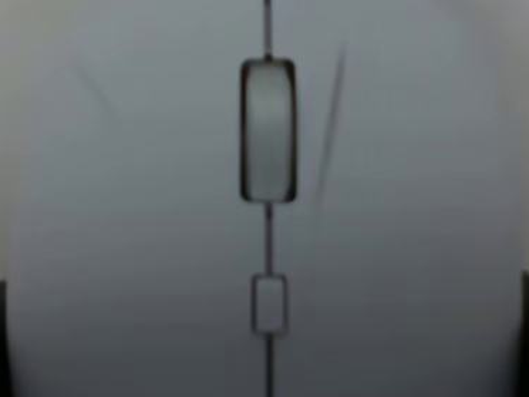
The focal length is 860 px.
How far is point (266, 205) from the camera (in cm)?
10.0
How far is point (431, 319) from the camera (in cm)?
9.9
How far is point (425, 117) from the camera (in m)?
0.101
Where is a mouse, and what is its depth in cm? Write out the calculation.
Pixel: (263, 218)
Opposite edges: (16, 183), (512, 183)
Span in pixels = 512 - 16 = 496 px
Physical span ~ 5.8 cm
Distance from the camera = focal length * physical span / span in pixels = 860 * 5.8 / 496 = 10.1 cm
